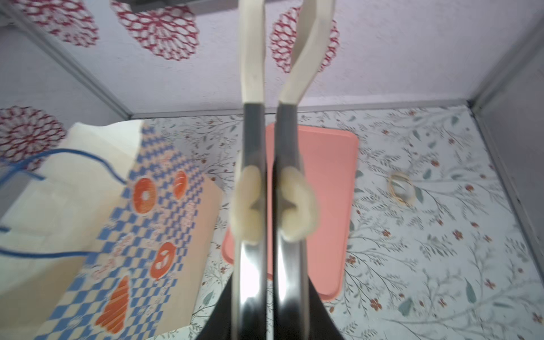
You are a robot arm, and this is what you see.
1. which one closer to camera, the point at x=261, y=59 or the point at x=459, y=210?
The point at x=261, y=59
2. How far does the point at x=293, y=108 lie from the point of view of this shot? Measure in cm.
6.8 cm
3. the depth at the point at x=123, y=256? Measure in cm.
23.7 cm
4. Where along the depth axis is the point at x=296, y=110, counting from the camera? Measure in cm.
6.9 cm
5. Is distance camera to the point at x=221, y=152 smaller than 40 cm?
No
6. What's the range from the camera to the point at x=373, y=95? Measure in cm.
56.7 cm
